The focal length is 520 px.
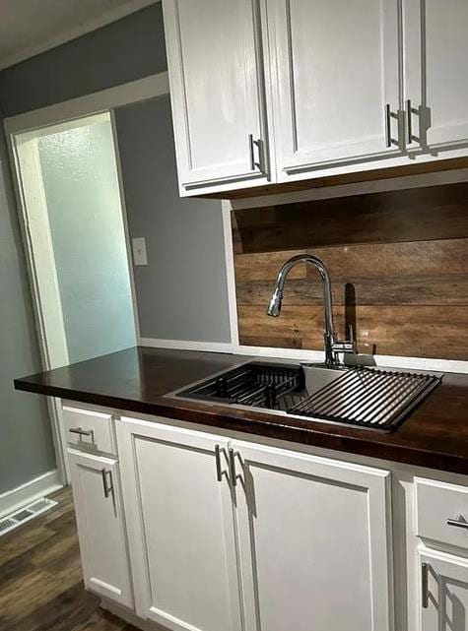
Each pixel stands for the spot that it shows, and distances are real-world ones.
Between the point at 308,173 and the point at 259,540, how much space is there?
1.03 m

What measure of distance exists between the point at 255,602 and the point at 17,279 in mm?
2055

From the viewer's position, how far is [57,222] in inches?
116

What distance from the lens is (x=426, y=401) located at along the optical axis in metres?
1.35

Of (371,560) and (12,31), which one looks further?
(12,31)

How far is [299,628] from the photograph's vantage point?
1.41 meters

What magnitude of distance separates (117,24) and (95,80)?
26 cm

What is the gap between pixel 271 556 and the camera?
55.5 inches

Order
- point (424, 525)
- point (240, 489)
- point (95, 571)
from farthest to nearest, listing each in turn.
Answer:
point (95, 571) → point (240, 489) → point (424, 525)

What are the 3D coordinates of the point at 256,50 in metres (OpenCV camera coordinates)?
(0.06, -0.75, 1.46)

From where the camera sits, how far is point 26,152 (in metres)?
2.71

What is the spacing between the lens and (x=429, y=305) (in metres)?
1.61

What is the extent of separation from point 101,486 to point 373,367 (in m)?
1.02

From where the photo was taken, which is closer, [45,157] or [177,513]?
[177,513]

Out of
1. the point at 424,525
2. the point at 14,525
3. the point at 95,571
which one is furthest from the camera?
the point at 14,525

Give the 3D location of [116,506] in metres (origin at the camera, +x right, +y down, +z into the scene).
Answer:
(-0.40, 0.65, 1.77)

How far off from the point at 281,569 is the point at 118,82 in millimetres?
1970

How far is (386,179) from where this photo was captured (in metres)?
1.61

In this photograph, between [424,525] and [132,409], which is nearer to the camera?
[424,525]

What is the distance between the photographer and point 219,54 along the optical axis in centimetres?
152

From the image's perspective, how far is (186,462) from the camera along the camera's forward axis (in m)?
1.54

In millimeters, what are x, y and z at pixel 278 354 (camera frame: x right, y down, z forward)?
(166, 148, 1939)

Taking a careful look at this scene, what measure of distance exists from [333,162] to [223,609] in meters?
1.34
